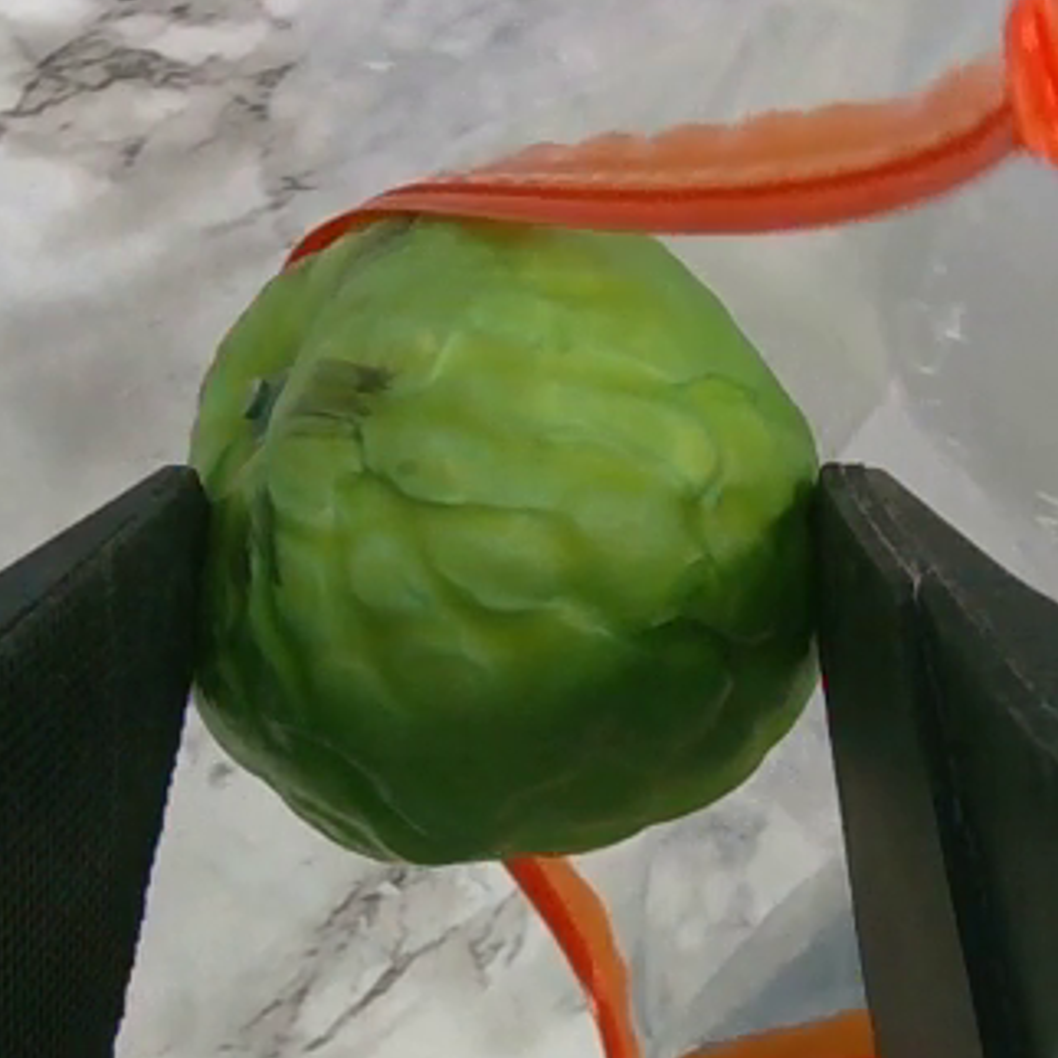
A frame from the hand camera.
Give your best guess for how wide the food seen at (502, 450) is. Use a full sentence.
The real-world width of the food seen at (502, 450) is close to 5.6 centimetres.
